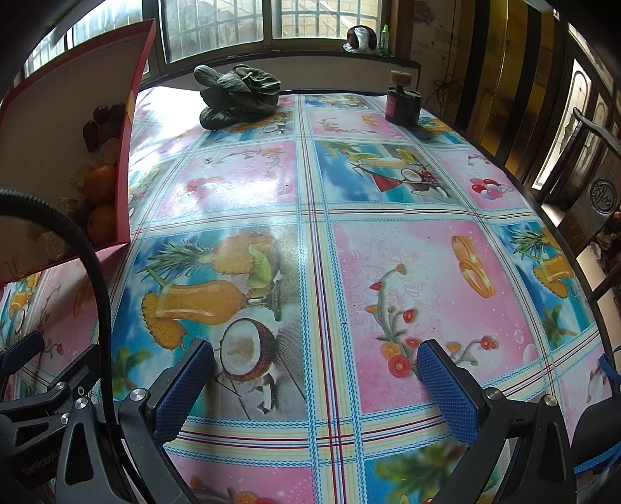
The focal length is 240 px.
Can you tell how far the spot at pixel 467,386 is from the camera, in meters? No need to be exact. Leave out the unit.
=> 0.07
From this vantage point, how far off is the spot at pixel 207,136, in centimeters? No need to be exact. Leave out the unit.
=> 28
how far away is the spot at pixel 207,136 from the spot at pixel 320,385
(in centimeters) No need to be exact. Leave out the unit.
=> 35
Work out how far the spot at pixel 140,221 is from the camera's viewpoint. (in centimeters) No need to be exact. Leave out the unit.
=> 17
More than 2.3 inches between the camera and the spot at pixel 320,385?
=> Yes.
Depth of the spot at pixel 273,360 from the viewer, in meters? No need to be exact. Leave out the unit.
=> 0.11
